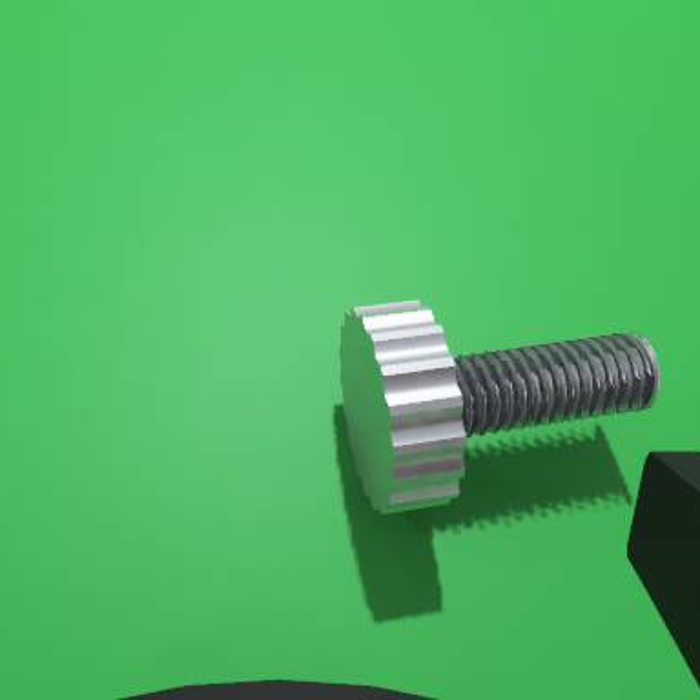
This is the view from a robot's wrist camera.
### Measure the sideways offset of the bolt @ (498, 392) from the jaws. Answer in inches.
1.6 in to the right, roughly.

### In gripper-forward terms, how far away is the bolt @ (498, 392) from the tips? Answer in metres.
Approximately 0.031 m.

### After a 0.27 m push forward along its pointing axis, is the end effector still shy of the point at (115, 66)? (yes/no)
no

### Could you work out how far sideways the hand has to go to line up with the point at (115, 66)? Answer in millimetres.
47 mm to the left, roughly.

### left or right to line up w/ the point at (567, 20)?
Pretty sure it's right.

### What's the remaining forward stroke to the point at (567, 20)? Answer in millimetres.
Close to 165 mm.

